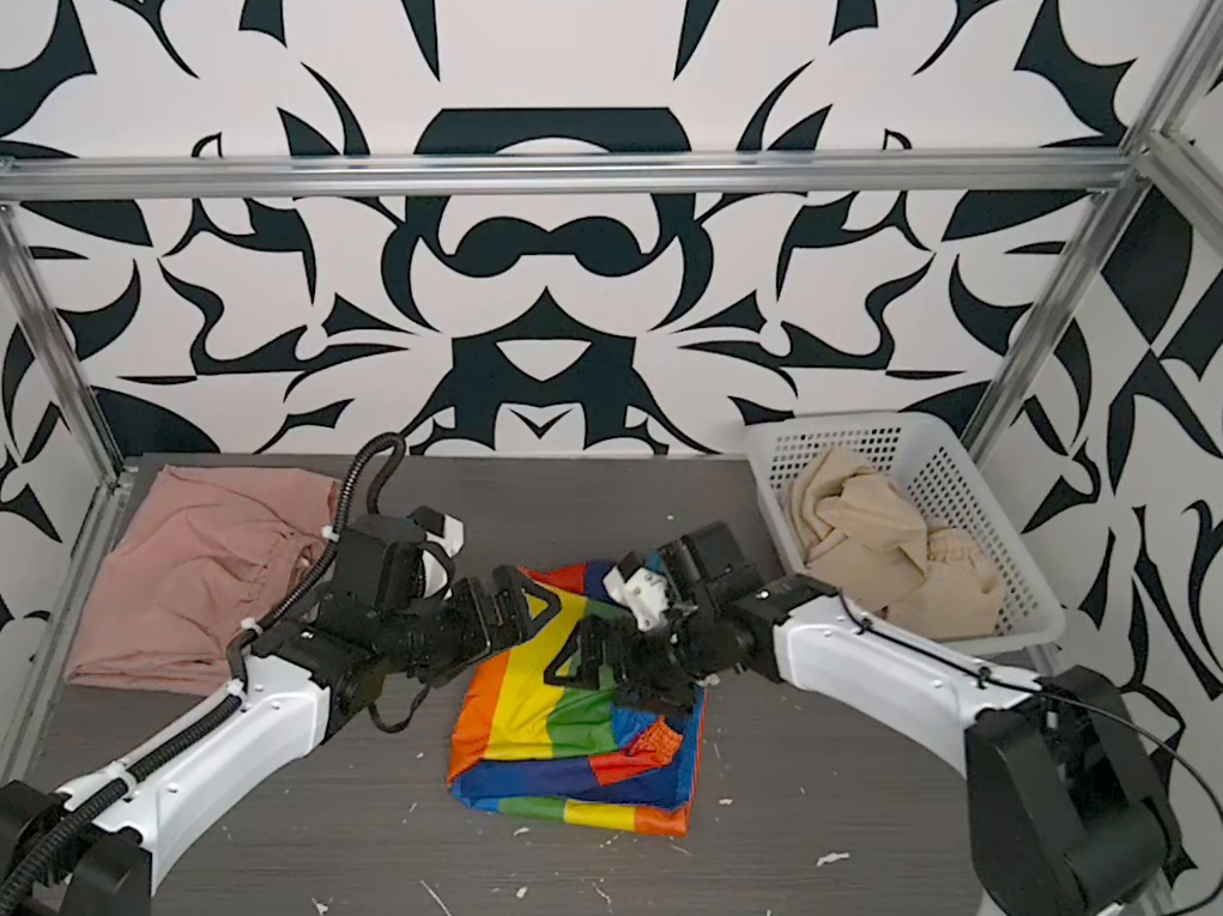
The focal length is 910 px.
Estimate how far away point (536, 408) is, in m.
1.232
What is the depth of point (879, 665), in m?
0.592
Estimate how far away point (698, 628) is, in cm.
78.2
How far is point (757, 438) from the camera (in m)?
1.154
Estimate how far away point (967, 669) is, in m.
0.557
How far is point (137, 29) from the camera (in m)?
0.864
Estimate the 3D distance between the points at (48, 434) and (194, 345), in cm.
21.9
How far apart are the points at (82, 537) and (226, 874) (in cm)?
56.1
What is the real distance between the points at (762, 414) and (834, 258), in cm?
23.1
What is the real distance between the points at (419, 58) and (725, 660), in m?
0.647
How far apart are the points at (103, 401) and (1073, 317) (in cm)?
122.0
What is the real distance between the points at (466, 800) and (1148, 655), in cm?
72.9
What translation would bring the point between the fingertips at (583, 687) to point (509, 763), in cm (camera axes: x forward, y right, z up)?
0.6, -7.4, -7.7
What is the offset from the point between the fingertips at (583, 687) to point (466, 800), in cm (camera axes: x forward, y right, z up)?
1.8, -11.8, -11.7
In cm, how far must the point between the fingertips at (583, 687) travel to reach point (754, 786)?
20.9
